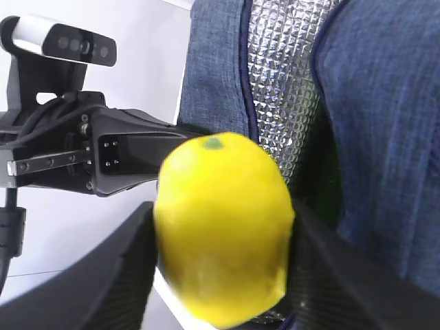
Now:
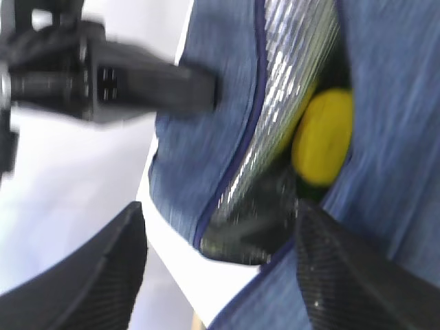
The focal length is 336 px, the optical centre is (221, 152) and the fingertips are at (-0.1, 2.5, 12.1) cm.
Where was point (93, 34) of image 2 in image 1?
[93, 105]
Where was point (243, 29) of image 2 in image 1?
[231, 91]
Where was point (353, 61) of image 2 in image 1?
[333, 123]
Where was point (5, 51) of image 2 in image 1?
[10, 132]
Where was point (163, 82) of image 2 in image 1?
[161, 145]
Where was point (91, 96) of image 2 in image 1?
[94, 167]
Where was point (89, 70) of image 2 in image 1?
[91, 142]
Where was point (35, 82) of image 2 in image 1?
[39, 160]
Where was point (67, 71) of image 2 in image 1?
[70, 145]
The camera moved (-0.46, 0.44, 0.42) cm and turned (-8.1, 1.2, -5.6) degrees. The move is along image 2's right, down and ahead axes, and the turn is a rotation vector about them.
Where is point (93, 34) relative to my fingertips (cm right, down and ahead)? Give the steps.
Match in image 1: (93, 105)
Lens distortion: small, but the shift is too small to rely on once the turn is undone
Depth by eye ≈ 19.4 cm
Right of the camera = (x − centre x) × depth ÷ focal length = (93 − 221) × 19.4 ÷ 336 = -7.4 cm
Down from the camera = (y − centre y) × depth ÷ focal length = (34 − 152) × 19.4 ÷ 336 = -6.8 cm
Offset = (right, down, depth) − fingertips = (-7.4, -6.8, 19.4) − (-0.1, 2.5, 12.1) = (-7.3, -9.3, 7.3) cm
If I closed now, would that point be between the fingertips? no
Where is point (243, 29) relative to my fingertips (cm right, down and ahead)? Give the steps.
Match in image 1: (231, 91)
Lens distortion: small
Corrected for the turn = (231, 91) rotated by (8.1, -1.2, 5.6) degrees = (233, 41)
Disparity in y = 41 − 29 = 12 px
Pixels from centre = 41 − 152 = -111 px
Depth = (focal length × move down − pixels from centre × move ahead) ÷ disparity = (336 × 0.44 − (-111) × 0.42) ÷ 12 = (147.84 − (-46.62)) ÷ 12 = 194.46 ÷ 12 = 16.2 cm
Right of the camera = (x − centre x) × depth ÷ focal length = (243 − 221) × 16.2 ÷ 336 = 1.1 cm
Down from the camera = (y − centre y) × depth ÷ focal length = (29 − 152) × 16.2 ÷ 336 = -5.9 cm
Offset = (right, down, depth) − fingertips = (1.1, -5.9, 16.2) − (-0.1, 2.5, 12.1) = (1.2, -8.4, 4.1) cm
If I closed now, would that point be between the fingertips? no
